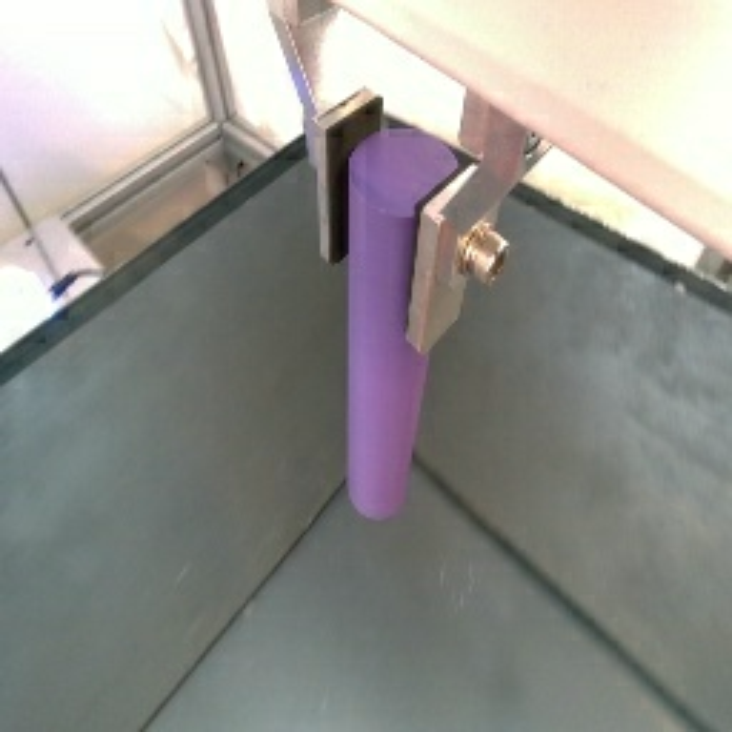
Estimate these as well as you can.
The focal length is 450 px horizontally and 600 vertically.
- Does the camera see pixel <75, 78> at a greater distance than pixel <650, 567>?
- yes
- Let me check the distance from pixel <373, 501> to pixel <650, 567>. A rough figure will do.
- ~0.24 m
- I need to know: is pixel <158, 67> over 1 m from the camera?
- no
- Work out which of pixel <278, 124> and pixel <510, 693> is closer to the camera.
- pixel <510, 693>
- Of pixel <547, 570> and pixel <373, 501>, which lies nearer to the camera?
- pixel <373, 501>
